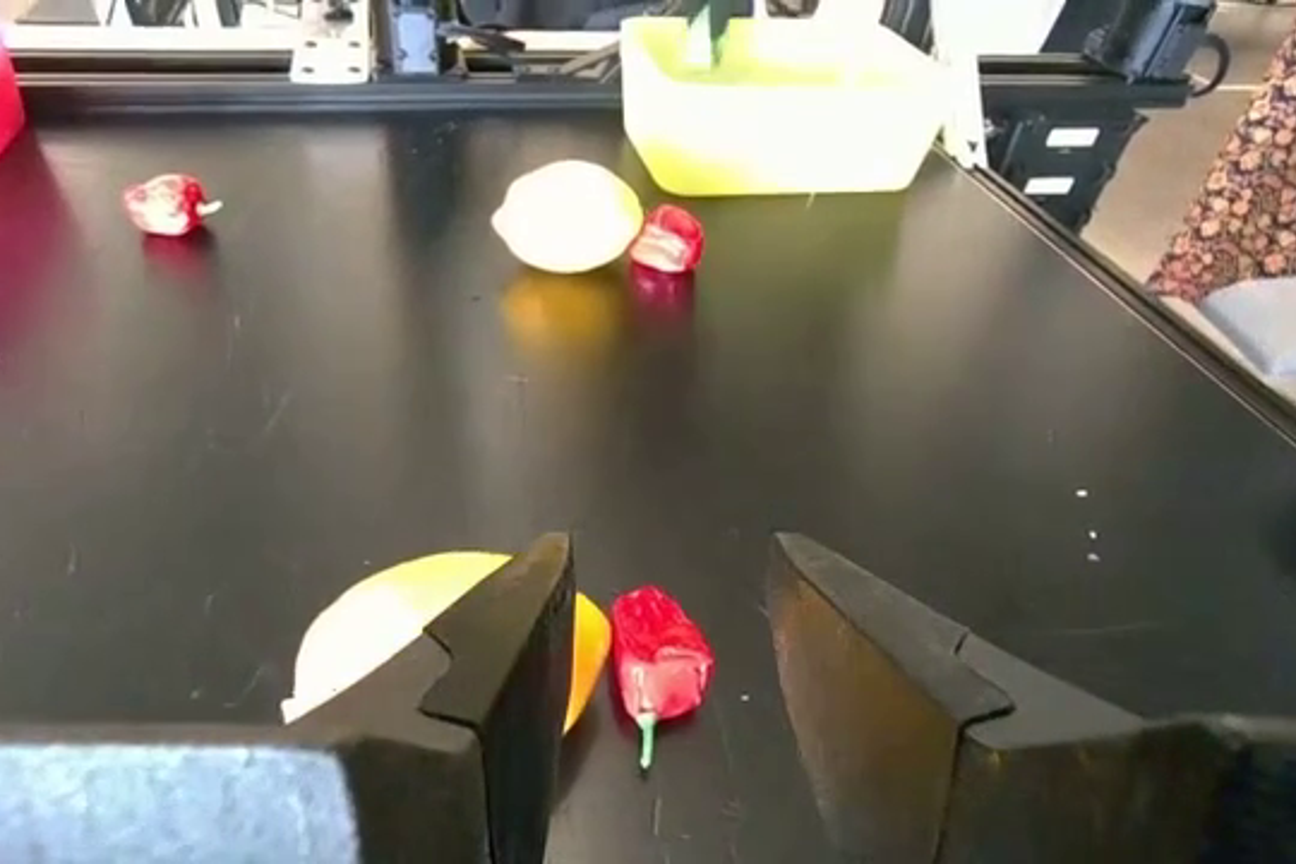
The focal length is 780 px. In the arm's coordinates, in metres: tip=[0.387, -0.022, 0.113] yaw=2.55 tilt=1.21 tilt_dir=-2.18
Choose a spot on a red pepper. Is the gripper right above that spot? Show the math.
Red pepper: at (656, 658)
Where the gripper would land: below the image
Error right in the image ~ 0.007 m
Error up in the image ~ 0.051 m
Image right, in the arm's axes = (cos(yaw), sin(yaw)) = (cos(2.55), sin(2.55)) = (-0.830, 0.558)
Image up, in the arm's axes = (-sin(yaw), cos(yaw)) = (-0.558, -0.830)
Move = error right * image right + error up * image up = 0.007 * (-0.830, 0.558) + 0.051 * (-0.558, -0.830) = (-0.034, -0.038) m
New position = tip + move = (0.387, -0.022) + (-0.034, -0.038) = (0.353, -0.060) m
Length of the move = sqrt((-0.034)**2 + (-0.038)**2) = 0.051 m
Lined up (within 0.02 m)? 0.051 >= 0.02, so no
